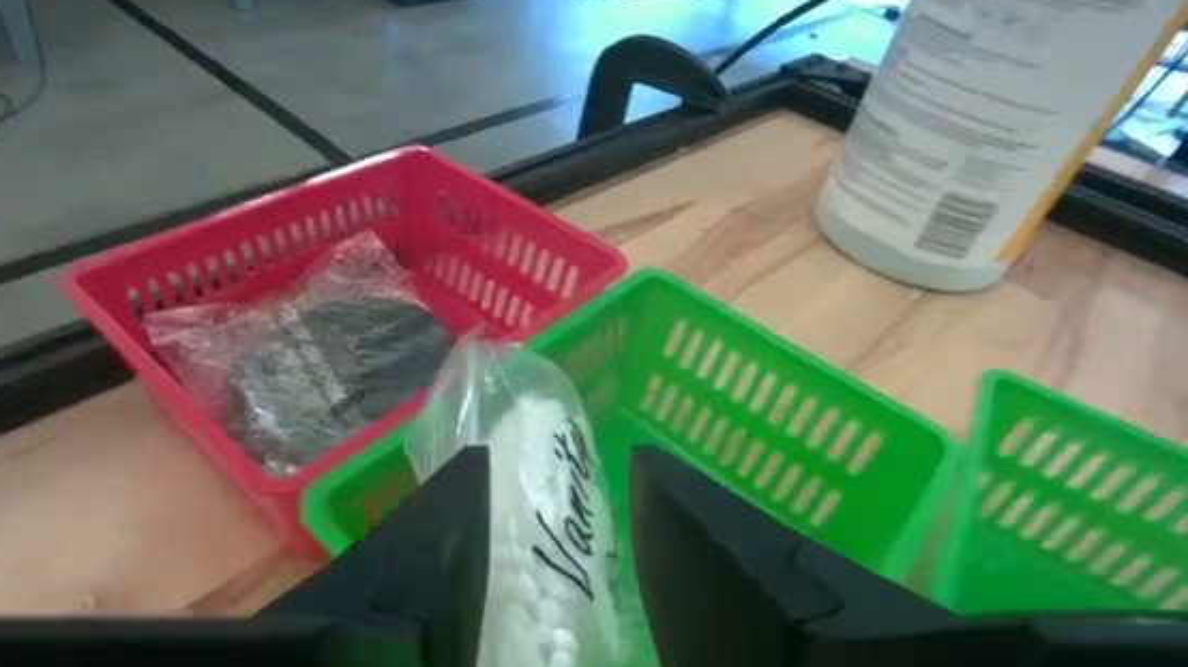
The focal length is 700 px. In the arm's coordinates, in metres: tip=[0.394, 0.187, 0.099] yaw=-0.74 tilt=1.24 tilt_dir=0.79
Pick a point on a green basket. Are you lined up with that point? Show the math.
Green basket: pixel (1081, 517)
Spot straight below the gripper: (535, 608)
Error right in the picture ≈ 0.192 m
Error up in the picture ≈ 0.068 m
Picture right, in the arm's axes = (cos(yaw), sin(yaw)) = (cos(-0.74), sin(-0.74)) = (0.738, -0.674)
Picture up, in the arm's axes = (-sin(yaw), cos(yaw)) = (0.674, 0.738)
Move = error right × picture right + error up × picture up = 0.192 × (0.738, -0.674) + 0.068 × (0.674, 0.738) = (0.188, -0.079) m
Goal = tip + move = (0.394, 0.187) + (0.188, -0.079) = (0.582, 0.108) m
Distance to move = √(0.188² + (-0.079)²) = 0.204 m
Lined up (within 0.02 m)? 0.204 ≥ 0.02, so no
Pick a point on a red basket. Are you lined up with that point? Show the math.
Red basket: pixel (505, 264)
Spot straight below the gripper: (535, 608)
Error right in the picture ≈ -0.002 m
Error up in the picture ≈ 0.171 m
Picture right, in the arm's axes = (cos(yaw), sin(yaw)) = (cos(-0.74), sin(-0.74)) = (0.738, -0.674)
Picture up, in the arm's axes = (-sin(yaw), cos(yaw)) = (0.674, 0.738)
Move = error right × picture right + error up × picture up = -0.002 × (0.738, -0.674) + 0.171 × (0.674, 0.738) = (0.114, 0.128) m
Goal = tip + move = (0.394, 0.187) + (0.114, 0.128) = (0.508, 0.315) m
Distance to move = √(0.114² + 0.128²) = 0.171 m
Lined up (within 0.02 m)? 0.171 ≥ 0.02, so no
